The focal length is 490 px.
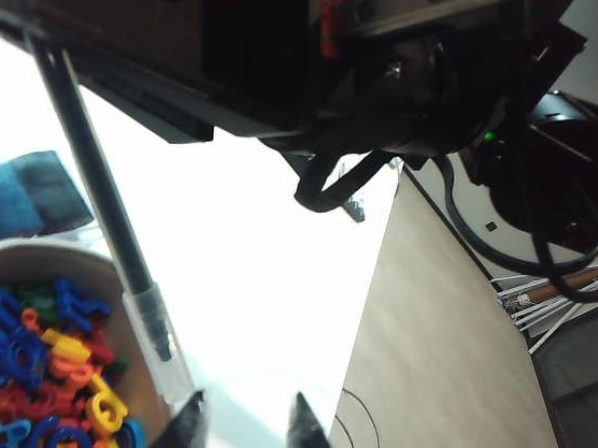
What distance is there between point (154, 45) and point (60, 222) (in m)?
0.218

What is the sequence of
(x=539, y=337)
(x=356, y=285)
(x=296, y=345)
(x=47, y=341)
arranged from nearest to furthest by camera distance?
(x=47, y=341)
(x=296, y=345)
(x=356, y=285)
(x=539, y=337)

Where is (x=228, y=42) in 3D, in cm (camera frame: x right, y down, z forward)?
(-2.0, -5.2, 13.8)

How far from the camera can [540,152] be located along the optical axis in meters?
0.210

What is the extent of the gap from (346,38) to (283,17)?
0.018 meters

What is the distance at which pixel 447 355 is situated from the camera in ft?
9.669

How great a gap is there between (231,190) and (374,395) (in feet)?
5.652

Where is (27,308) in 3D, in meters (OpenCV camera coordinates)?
(-0.148, 0.046, 0.268)

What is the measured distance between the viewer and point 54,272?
11.39 inches

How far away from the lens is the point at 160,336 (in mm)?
140

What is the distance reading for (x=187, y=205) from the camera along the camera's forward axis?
48.8 centimetres

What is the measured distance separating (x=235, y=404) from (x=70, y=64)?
1.068ft

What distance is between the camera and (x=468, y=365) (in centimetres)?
311.8

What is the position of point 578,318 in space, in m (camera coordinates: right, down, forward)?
(2.320, 0.787, 4.108)

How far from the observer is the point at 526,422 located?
132.78 inches

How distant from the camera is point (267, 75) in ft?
0.450

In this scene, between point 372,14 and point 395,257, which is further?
point 395,257

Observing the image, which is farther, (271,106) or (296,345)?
(296,345)

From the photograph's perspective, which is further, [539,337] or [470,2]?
[539,337]

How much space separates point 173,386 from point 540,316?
4.726 meters

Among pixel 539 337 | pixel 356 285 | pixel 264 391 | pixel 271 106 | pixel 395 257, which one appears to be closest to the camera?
pixel 271 106

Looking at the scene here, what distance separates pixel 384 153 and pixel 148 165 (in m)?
0.330

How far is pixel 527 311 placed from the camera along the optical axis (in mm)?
4352
